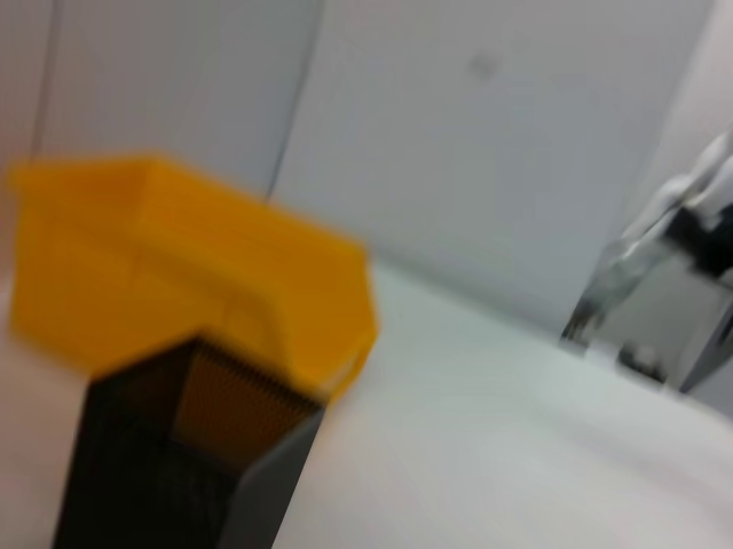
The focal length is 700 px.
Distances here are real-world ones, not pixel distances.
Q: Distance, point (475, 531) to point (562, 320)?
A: around 40.1 centimetres
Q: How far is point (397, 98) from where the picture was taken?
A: around 81.2 centimetres
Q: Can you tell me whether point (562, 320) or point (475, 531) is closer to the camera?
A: point (475, 531)
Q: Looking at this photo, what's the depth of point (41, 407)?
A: around 43.9 centimetres
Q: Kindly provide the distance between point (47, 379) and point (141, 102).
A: around 24.6 centimetres
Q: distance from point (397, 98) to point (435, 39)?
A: around 7.7 centimetres
